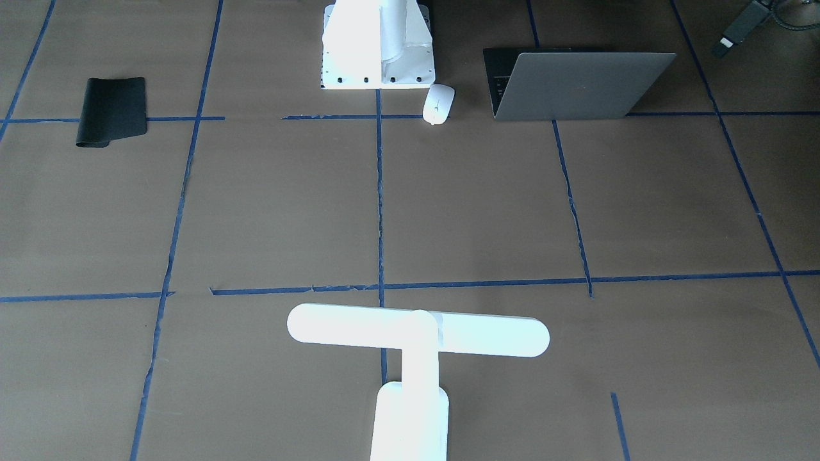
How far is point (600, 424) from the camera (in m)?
0.748
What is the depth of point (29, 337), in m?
0.771
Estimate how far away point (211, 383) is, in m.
0.752
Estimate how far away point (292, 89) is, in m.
1.019
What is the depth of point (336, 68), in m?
1.031
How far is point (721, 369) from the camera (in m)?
0.803
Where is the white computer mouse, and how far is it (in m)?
(438, 102), 0.992 m
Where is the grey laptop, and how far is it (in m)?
(530, 83), 0.877 m
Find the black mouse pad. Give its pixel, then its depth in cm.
(112, 109), 97.5 cm
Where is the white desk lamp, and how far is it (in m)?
(412, 416), 0.423 m
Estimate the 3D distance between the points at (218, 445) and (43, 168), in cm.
67.6
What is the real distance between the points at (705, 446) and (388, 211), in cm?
69.6
